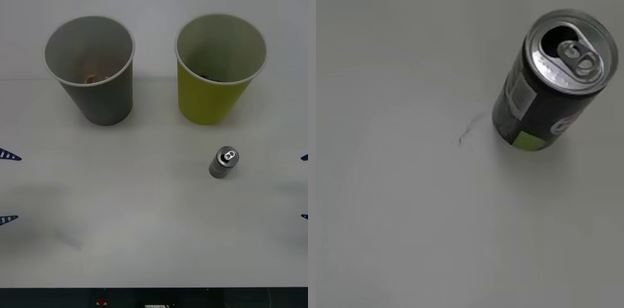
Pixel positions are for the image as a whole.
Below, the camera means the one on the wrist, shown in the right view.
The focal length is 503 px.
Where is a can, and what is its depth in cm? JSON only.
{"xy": [554, 82], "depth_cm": 26.5}
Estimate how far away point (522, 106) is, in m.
0.298
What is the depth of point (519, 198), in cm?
33.8
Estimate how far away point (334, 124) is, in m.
0.334
